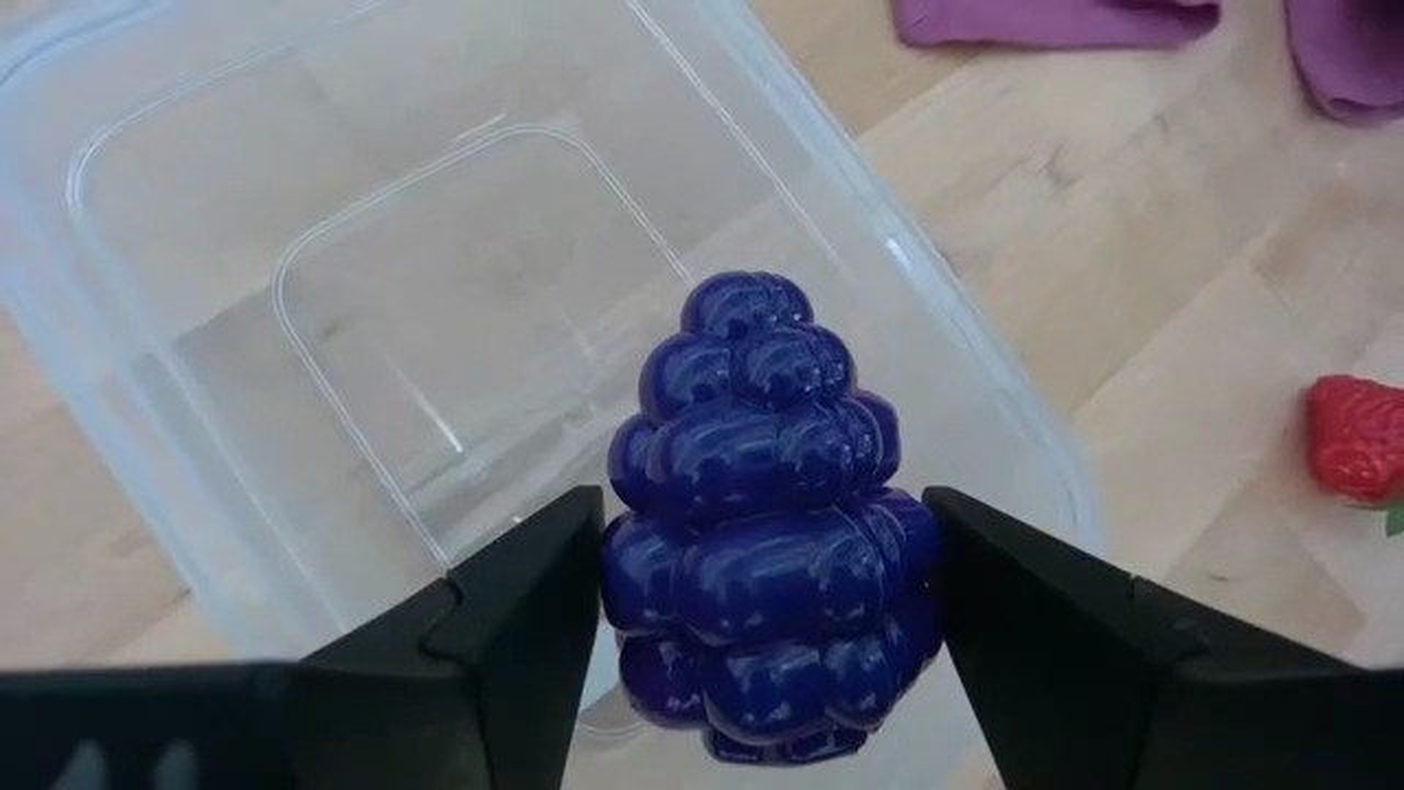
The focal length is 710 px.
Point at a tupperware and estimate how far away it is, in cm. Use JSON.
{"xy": [262, 262], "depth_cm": 15.6}
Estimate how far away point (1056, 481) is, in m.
0.18
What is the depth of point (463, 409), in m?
0.16
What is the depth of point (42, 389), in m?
0.14
